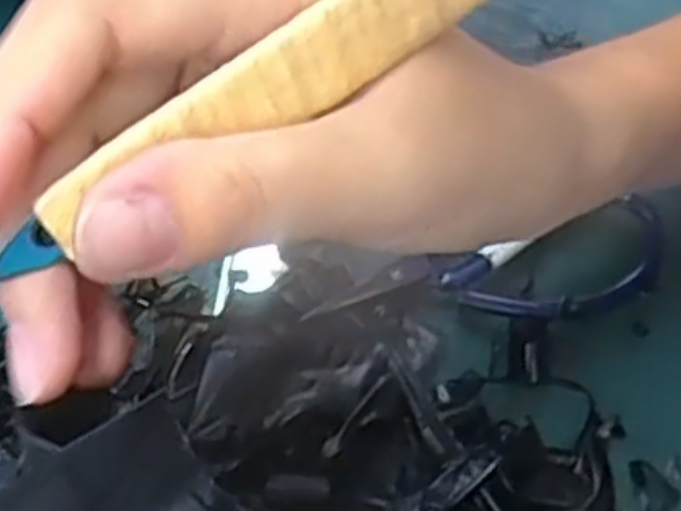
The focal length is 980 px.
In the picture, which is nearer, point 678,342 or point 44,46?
point 44,46

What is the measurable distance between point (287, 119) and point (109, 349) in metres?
0.05

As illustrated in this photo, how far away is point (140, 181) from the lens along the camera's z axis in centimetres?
14.3

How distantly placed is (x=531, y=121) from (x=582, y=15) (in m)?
0.21

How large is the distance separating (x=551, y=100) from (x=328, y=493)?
139 mm

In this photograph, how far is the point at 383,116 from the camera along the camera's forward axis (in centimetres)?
16.2

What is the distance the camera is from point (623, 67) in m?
0.22

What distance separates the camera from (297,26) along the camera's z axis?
6.15 inches

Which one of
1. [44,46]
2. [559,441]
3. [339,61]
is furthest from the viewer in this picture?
[559,441]

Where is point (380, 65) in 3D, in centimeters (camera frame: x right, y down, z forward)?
(0.6, -3.2, 16.5)

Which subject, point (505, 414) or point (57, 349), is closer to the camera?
point (57, 349)

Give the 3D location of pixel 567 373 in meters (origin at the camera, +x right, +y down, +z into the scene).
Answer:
(0.068, 0.035, 0.308)

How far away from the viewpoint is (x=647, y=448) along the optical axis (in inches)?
11.86

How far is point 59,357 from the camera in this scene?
6.10 inches

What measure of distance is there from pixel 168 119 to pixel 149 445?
50mm

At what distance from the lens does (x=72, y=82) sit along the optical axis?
14.4cm

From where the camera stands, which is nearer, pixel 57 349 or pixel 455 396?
pixel 57 349

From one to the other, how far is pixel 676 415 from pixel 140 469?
8.14 inches

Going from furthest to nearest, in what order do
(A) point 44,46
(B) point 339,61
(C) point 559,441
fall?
(C) point 559,441 → (B) point 339,61 → (A) point 44,46

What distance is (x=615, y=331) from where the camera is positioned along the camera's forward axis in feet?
1.04

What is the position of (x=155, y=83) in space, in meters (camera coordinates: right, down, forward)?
(-0.031, -0.029, 0.162)

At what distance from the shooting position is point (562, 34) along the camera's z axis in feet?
1.23
